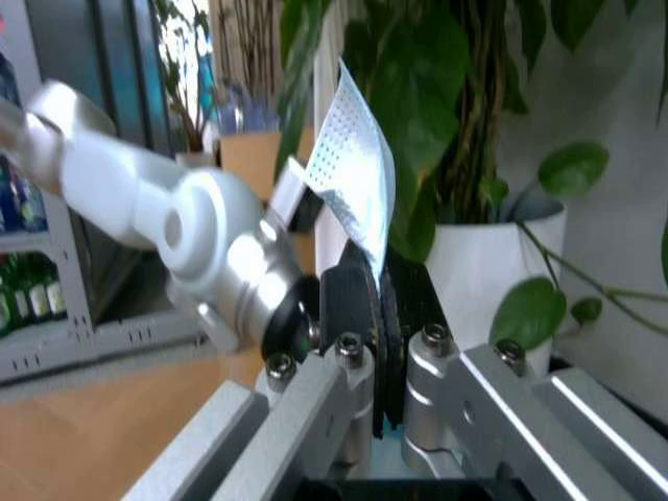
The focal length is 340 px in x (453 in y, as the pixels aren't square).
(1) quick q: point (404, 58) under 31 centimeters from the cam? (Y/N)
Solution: N
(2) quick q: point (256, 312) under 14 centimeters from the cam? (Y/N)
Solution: N
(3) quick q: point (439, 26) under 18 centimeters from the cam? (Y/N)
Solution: N
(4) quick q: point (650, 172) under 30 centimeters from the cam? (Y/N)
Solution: N
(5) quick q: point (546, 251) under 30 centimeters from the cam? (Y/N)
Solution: N
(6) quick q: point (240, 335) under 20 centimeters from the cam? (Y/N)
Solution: N
